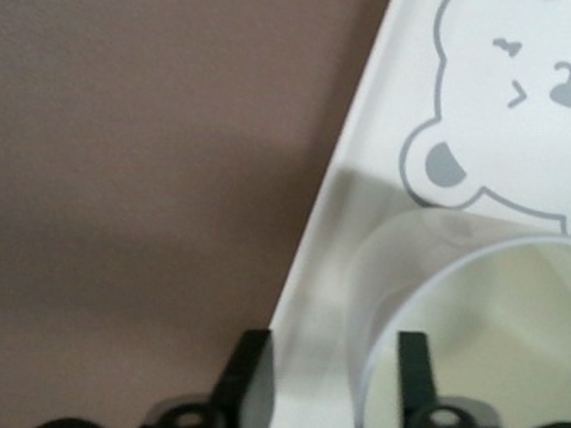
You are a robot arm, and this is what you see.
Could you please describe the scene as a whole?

A plain brown surface fills the left side of the image, while a white surface with a slanted edge occupies the right. A grey outline of a cartoon animal's face is printed on the white surface, and a white, open container appears at the lower right. The dark fingers of a gripper extend into view from the bottom edge.

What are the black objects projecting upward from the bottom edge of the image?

They are the fingers of a gripper.

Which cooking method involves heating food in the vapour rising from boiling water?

Steaming.

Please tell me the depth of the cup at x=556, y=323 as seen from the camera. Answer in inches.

7.8

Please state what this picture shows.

The picture shows a close view of black gripper fingers near a white, round-rimmed container on a white surface decorated with a grey cartoon animal, beside a plain brown surface.

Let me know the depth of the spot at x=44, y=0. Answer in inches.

7.7

